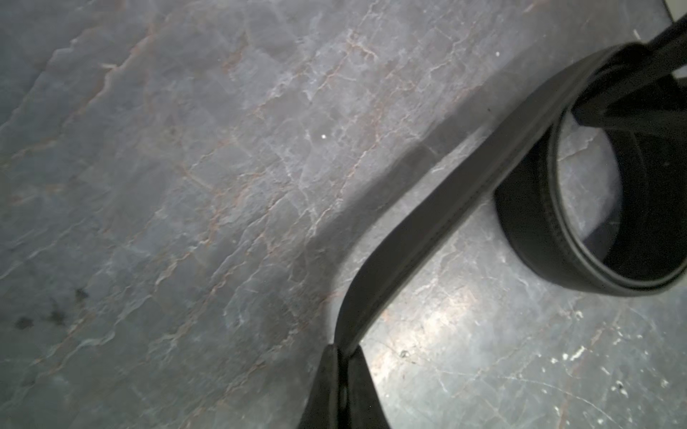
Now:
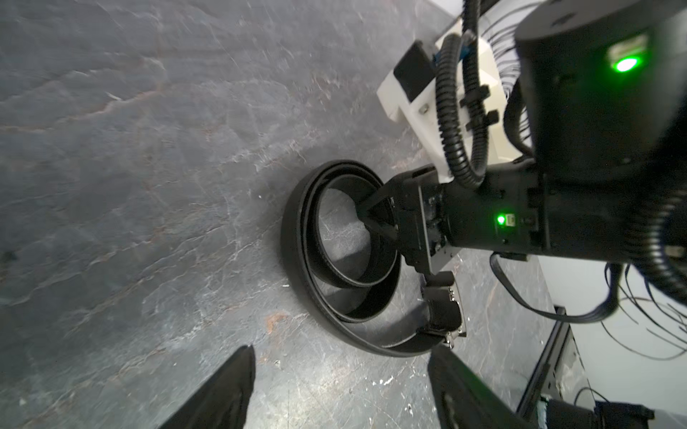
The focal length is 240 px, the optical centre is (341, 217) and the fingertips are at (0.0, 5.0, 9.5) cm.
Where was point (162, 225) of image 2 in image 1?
[215, 214]
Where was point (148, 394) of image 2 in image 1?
[263, 414]
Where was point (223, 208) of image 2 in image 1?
[280, 169]
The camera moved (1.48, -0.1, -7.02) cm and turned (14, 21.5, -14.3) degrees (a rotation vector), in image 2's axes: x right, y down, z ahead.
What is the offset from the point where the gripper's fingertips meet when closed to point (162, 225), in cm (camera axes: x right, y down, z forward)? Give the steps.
In image 1: (215, 214)
Lens distortion: small
With the camera's turn undone = (215, 214) rotated by (-14, -21.5, 14.3) degrees = (59, 226)
Disparity in x = 59 - 162 = -103 px
Pixels from centre = 59 - 341 = -282 px
Depth = (focal length * move right - pixels from centre * move ahead) / disparity = (240 * 1.48 - (-282) * (-7.02)) / (-103) = (355.2 - 1979.64) / (-103) = -1624.44 / (-103) = 15.8 cm
Right of the camera = (x - centre x) * depth / focal length = (162 - 341) * 15.8 / 240 = -11.8 cm
Down from the camera = (y - centre y) * depth / focal length = (225 - 217) * 15.8 / 240 = 0.5 cm
Offset = (right, down, depth) - fingertips = (-11.8, 0.5, 15.8) - (0.0, 5.0, 9.5) = (-11.8, -4.5, 6.3) cm
Would the fingertips close on that exact spot? no
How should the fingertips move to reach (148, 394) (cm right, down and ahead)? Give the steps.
In image 1: (263, 414)
Lens distortion: small
With the camera's turn undone = (263, 414) rotated by (-14, -21.5, 14.3) degrees = (-16, 585)
Disparity in y = 585 - 394 = 191 px
Pixels from centre = 585 - 217 = 368 px
Depth = (focal length * move down - pixels from centre * move ahead) / disparity = (240 * (-0.1) - 368 * (-7.02)) / 191 = (-24 - (-2583.36)) / 191 = 2559.36 / 191 = 13.4 cm
Right of the camera: about -10.8 cm
Down from the camera: about 9.3 cm
Offset = (right, down, depth) - fingertips = (-10.8, 9.3, 13.4) - (0.0, 5.0, 9.5) = (-10.8, 4.3, 3.9) cm
Would the fingertips close on that exact spot? no
